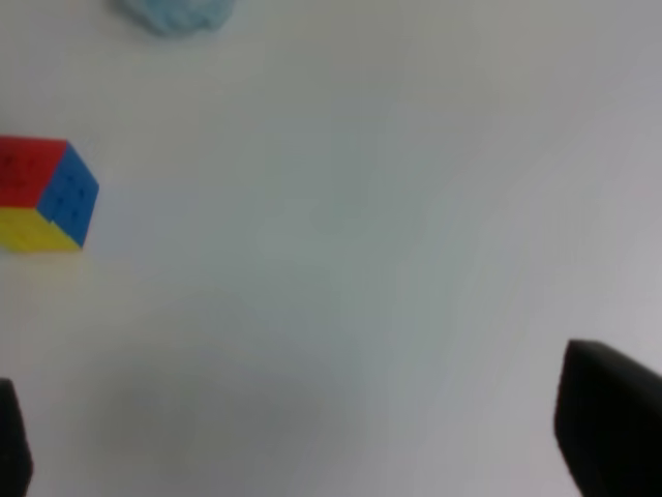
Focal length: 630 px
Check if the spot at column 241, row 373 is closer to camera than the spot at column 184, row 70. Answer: yes
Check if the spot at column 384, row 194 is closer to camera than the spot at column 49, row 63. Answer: yes
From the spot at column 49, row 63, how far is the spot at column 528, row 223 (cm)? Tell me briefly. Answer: 41.3cm
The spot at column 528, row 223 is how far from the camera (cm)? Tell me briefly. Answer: The depth is 42.5cm.
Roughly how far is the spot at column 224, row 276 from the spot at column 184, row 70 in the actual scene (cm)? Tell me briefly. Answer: Estimated: 20.4cm.
